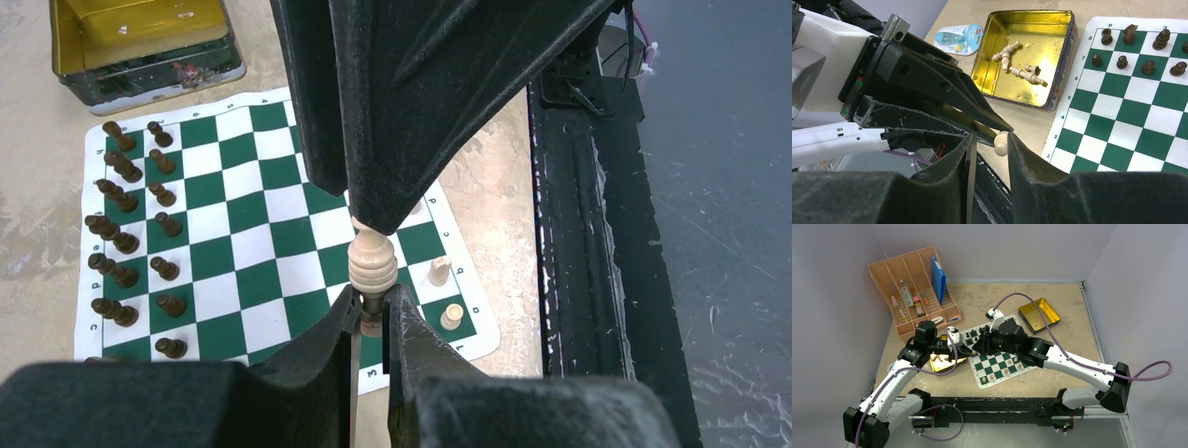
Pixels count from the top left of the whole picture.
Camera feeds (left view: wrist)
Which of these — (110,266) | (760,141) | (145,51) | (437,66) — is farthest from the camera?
(145,51)

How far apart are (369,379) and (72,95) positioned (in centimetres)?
44.7

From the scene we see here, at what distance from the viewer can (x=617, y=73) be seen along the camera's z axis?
464mm

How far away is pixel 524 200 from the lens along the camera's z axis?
0.395 metres

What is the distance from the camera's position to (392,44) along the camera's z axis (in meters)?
0.076

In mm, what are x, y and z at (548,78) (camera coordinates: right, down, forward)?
(166, -170, 452)

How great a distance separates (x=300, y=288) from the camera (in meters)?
0.346

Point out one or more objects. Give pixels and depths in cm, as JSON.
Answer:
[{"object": "board", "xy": [264, 200], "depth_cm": 38.2}]

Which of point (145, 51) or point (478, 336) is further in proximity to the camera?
point (145, 51)

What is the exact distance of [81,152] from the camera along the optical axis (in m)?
0.404

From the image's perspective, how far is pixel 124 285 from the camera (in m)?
0.337

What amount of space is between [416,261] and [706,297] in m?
0.256

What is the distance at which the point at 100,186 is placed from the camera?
1.112 ft

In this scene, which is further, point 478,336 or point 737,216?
point 737,216

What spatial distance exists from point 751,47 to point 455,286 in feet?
1.617

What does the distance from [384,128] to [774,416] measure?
40.2 cm

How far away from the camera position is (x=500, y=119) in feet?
1.442

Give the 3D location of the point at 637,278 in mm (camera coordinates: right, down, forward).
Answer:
(210, 44, 353)
